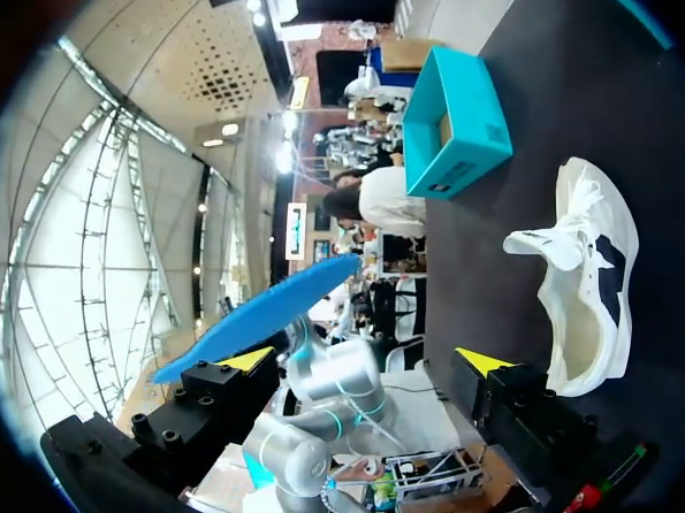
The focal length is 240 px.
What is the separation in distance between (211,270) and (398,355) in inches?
216.68

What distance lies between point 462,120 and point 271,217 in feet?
20.691

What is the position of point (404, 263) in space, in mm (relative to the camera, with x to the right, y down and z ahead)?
(727, 86, 2777)

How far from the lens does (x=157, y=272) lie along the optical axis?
3826mm

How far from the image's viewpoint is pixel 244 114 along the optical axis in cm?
500.9

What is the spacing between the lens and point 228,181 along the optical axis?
5633mm

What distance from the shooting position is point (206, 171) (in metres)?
5.248

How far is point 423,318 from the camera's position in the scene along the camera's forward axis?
147.5 cm

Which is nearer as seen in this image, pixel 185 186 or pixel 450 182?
pixel 450 182

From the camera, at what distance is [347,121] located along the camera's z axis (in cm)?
524.4

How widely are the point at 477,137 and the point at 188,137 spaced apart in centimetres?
613.0

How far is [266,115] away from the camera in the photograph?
5227mm

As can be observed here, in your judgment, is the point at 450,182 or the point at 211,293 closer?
the point at 450,182

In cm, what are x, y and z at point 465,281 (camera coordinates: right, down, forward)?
(33.4, 6.6, 59.8)

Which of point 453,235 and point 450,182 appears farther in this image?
point 453,235

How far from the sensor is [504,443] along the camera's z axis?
1.81 inches

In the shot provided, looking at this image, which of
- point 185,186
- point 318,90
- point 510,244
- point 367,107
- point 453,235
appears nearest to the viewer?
point 510,244

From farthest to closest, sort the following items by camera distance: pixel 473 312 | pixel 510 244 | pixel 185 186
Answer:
pixel 185 186
pixel 473 312
pixel 510 244

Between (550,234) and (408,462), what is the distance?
227.3 cm

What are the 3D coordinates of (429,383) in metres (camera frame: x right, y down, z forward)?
(0.340, 0.508, 0.825)

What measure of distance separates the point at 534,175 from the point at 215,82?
621.1cm

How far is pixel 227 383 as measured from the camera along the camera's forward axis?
6.4cm

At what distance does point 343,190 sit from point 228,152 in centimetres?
539.2
